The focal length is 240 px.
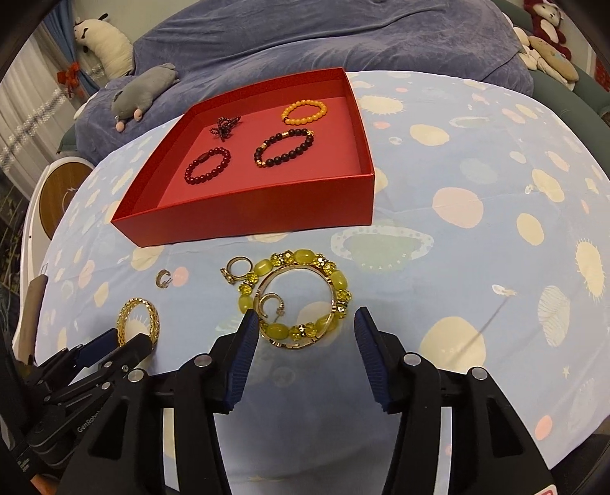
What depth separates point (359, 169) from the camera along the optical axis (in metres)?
0.204

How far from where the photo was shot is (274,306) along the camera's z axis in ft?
0.511

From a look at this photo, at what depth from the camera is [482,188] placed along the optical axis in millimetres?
169

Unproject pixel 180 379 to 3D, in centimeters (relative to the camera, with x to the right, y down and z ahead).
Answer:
(-4.1, 4.3, 6.2)

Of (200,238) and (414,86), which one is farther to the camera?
(414,86)

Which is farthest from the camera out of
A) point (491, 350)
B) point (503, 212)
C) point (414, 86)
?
point (414, 86)

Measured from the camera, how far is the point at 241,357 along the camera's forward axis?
86 millimetres

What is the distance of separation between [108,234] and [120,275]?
0.107 metres

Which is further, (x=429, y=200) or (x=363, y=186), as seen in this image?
(x=429, y=200)

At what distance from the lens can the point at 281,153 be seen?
0.243m

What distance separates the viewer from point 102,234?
0.266 meters

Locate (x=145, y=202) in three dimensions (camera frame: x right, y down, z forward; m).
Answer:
(-0.185, -0.054, 0.227)

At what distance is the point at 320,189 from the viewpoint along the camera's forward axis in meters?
0.142

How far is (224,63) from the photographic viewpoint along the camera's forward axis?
90.3cm

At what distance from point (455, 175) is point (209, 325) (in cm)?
24.6

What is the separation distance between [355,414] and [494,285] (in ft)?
0.415

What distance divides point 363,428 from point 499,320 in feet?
0.366

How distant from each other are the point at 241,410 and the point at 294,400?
3.7 centimetres

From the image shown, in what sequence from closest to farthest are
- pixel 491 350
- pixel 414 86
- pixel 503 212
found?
pixel 491 350
pixel 503 212
pixel 414 86

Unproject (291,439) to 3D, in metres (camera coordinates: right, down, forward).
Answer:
(-0.009, 0.114, 0.108)

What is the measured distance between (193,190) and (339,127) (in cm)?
18.2

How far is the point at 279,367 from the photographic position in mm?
134
